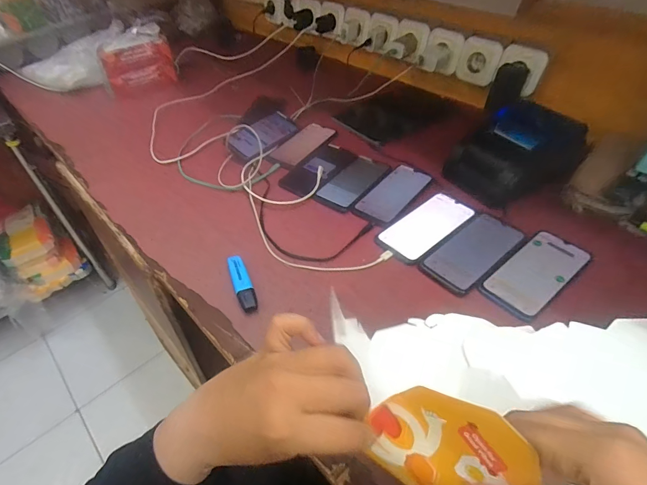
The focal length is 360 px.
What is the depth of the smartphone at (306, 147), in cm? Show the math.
Opposite edges: (268, 157), (335, 130)
True size across the line of sight: about 15.5 cm
Size in the image = sqrt((335 - 268)^2 + (157 - 130)^2) = 72 px
Distance = focal length * true size / size in the image = 360 * 15.5 / 72 = 77.5 cm
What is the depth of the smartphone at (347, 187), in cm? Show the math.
Opposite edges: (327, 206), (376, 162)
True size across the line of sight: about 12.5 cm
Size in the image = sqrt((376 - 327)^2 + (206 - 162)^2) = 66 px
Distance = focal length * true size / size in the image = 360 * 12.5 / 66 = 68.2 cm
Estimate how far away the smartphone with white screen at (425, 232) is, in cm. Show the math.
Opposite edges: (394, 255), (462, 203)
True size across the line of sight: about 14.1 cm
Size in the image = sqrt((462 - 394)^2 + (255 - 203)^2) = 86 px
Distance = focal length * true size / size in the image = 360 * 14.1 / 86 = 59.0 cm
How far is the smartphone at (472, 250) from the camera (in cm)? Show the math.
Opposite edges: (438, 284), (507, 224)
True size across the line of sight: about 14.0 cm
Size in the image = sqrt((507 - 438)^2 + (284 - 224)^2) = 91 px
Distance = focal length * true size / size in the image = 360 * 14.0 / 91 = 55.4 cm
